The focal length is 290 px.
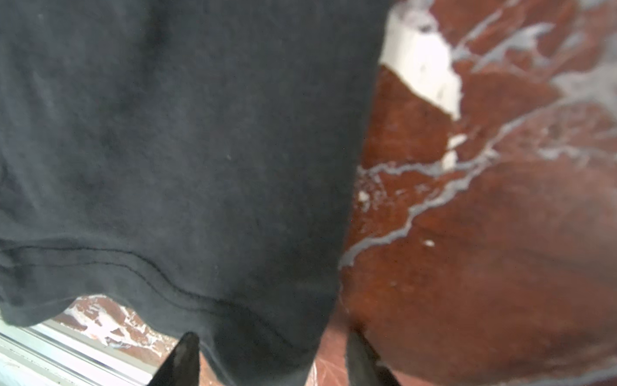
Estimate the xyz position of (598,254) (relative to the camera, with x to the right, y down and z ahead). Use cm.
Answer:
(5.8, 1.1, 6.8)

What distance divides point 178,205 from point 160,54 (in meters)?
0.038

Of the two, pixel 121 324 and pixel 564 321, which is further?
pixel 121 324

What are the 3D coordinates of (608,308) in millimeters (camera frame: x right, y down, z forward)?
(63, 23, 73)

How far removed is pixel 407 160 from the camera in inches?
2.64

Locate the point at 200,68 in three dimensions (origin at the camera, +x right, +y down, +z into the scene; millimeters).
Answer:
(-24, -26, 62)

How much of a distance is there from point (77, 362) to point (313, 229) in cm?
19.9

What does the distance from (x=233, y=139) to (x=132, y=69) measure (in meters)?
0.029

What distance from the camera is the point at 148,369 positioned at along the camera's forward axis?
0.150 meters

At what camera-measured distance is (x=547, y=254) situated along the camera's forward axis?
7.0 centimetres

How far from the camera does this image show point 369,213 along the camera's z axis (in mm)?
75

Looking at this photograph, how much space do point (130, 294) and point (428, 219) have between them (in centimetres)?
10.3

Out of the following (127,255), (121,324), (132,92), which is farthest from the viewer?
(121,324)

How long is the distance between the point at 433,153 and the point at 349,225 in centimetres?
2.6

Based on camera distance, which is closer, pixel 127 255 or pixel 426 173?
pixel 426 173

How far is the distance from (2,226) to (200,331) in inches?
3.41

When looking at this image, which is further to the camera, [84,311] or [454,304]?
[84,311]

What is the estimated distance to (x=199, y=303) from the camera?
96 millimetres

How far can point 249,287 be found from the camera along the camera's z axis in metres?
0.089

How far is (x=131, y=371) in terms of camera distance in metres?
0.157

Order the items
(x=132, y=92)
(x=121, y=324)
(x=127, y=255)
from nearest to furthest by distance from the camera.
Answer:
1. (x=132, y=92)
2. (x=127, y=255)
3. (x=121, y=324)

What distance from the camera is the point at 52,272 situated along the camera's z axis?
0.108 meters

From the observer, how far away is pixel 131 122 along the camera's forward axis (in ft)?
0.232
